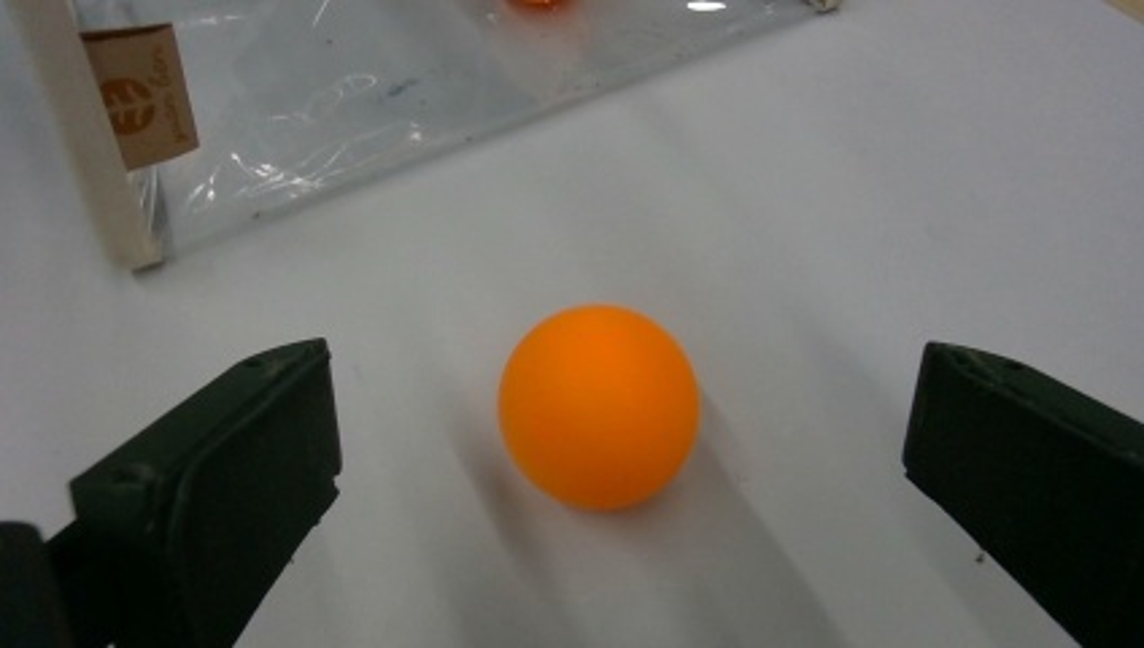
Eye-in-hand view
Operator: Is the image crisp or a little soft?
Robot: A little soft and grainy
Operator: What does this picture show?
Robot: An orange ball sits on a white surface between two dark gripper jaws, with part of a clear plastic bag or pouch with pale edging and a brown tag behind it.
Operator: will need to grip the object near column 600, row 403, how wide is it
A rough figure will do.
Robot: 0.04 m
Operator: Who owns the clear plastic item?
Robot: Can't tell from the photo
